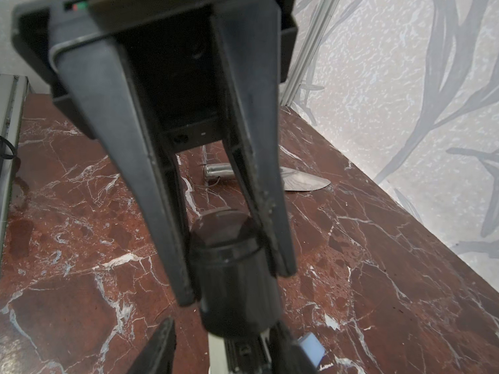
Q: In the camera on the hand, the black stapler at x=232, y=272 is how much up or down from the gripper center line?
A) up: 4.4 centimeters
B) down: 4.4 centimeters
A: A
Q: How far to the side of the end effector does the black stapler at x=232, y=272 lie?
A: Right: 0.5 centimeters.
